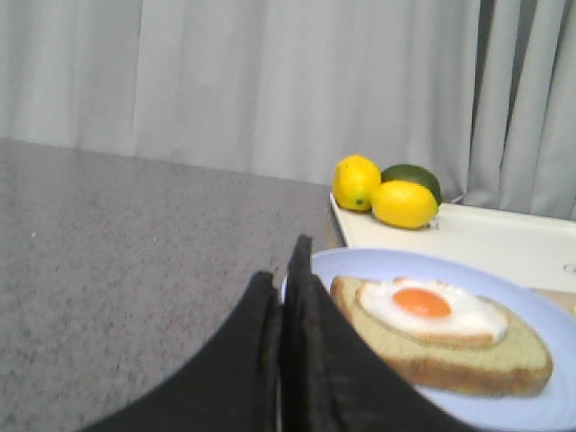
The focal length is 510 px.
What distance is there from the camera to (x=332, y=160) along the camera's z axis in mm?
798

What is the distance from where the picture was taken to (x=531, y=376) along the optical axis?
12.80 inches

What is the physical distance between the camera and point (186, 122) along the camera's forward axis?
2.515 ft

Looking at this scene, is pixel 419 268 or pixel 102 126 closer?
pixel 419 268

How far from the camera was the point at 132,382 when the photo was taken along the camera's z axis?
0.29m

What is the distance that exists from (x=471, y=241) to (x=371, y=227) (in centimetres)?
12.4

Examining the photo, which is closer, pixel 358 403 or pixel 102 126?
pixel 358 403

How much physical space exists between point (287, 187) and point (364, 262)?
322 mm

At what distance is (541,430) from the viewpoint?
0.854 feet

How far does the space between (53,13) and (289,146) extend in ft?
1.25

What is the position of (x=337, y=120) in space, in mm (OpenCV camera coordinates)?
(76, -145, 776)

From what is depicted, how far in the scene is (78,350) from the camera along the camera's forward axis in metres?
0.31

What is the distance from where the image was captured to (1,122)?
2.501ft

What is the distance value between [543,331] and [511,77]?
0.49 metres

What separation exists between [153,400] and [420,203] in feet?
1.90

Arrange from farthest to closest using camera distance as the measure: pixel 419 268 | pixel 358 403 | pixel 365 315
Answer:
pixel 419 268 → pixel 365 315 → pixel 358 403

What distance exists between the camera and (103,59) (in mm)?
730

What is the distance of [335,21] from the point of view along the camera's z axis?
728 millimetres

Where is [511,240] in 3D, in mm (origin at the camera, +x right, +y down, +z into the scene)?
(286, 31, 663)

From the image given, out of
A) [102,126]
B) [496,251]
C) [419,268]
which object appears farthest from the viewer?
[102,126]

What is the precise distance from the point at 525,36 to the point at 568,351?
53.8 centimetres

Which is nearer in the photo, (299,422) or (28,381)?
(299,422)

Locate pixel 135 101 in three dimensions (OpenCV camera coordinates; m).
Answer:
(-0.225, -0.169, 0.754)
